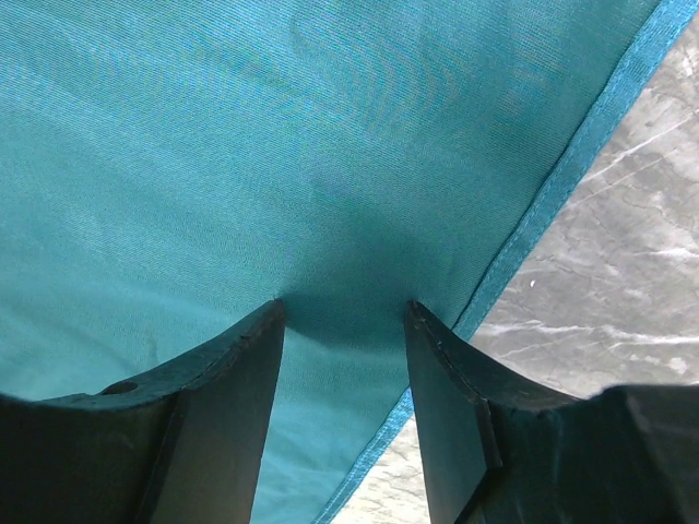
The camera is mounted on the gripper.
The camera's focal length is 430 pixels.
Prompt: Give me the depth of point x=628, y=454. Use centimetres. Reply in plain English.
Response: Seen from the camera, point x=628, y=454 lies at a depth of 3.2 centimetres.

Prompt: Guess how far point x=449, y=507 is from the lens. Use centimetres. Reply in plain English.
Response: Relative to the camera, point x=449, y=507 sits at a depth of 8.1 centimetres.

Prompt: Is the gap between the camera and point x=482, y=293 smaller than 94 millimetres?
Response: no

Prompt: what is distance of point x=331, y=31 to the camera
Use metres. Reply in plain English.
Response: The distance from the camera to point x=331, y=31 is 0.106 metres.

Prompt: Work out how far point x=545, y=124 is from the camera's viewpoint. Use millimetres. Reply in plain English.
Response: In camera coordinates, point x=545, y=124 has a depth of 113 millimetres.

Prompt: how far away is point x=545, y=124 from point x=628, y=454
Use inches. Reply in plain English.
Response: The distance separating point x=628, y=454 and point x=545, y=124 is roughly 3.9 inches.

